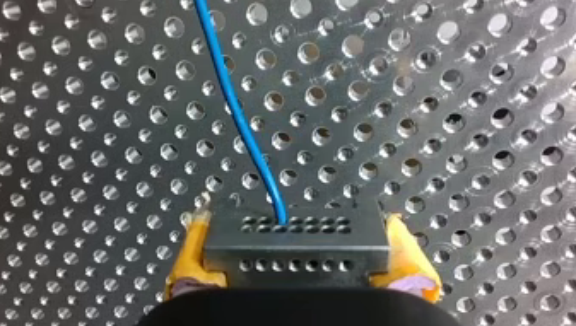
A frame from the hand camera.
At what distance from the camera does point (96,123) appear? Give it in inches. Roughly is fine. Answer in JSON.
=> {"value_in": 10}
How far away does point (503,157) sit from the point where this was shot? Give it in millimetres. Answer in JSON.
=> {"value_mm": 238}
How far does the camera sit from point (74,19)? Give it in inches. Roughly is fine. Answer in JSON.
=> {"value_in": 10}
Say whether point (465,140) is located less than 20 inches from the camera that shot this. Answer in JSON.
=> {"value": true}
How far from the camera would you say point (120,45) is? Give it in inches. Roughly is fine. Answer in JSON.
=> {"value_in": 10}
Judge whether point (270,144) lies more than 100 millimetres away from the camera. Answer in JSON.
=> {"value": true}
